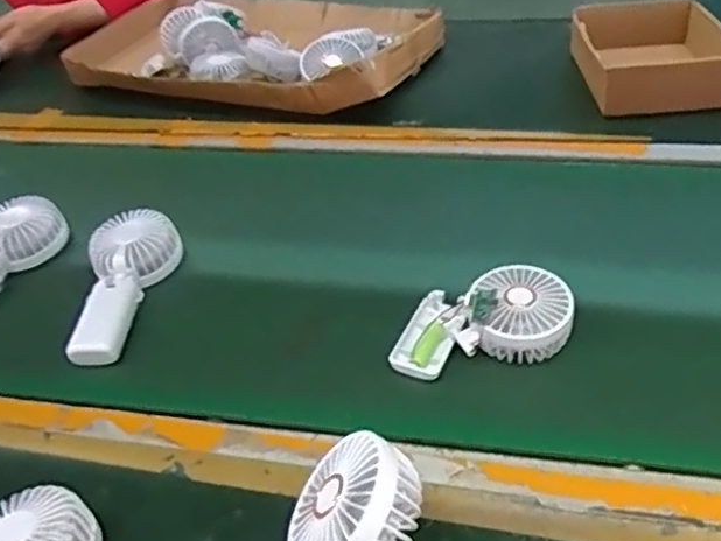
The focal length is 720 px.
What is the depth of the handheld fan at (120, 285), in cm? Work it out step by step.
Endpoints: (162, 212), (68, 360)
Actual span ≈ 16.8 cm
Apparent span = √((162 - 68)² + (360 - 212)²) = 175 px
Distance = focal length × actual span / apparent span = 720 × 16.8 / 175 = 69.1 cm
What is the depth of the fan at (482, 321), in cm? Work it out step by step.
Endpoints: (389, 353), (574, 320)
Actual span ≈ 16.2 cm
Apparent span = √((574 - 389)² + (353 - 320)²) = 188 px
Distance = focal length × actual span / apparent span = 720 × 16.2 / 188 = 62.0 cm
